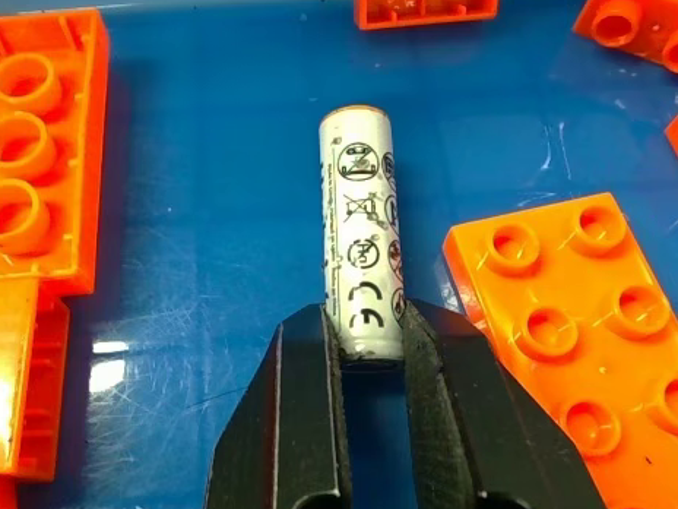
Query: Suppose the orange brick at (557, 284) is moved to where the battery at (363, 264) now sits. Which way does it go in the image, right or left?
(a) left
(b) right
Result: (a)
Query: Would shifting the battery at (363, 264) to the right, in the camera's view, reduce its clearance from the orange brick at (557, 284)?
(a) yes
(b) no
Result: (a)
